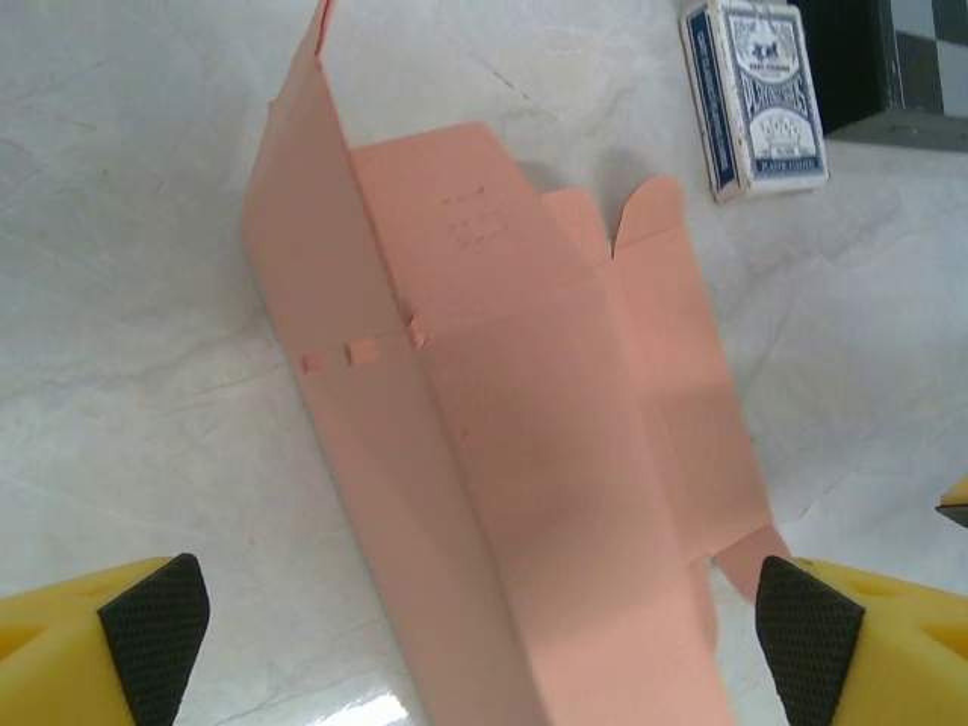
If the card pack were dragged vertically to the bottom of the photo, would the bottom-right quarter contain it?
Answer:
yes
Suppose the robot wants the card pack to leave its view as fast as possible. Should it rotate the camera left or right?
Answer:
left
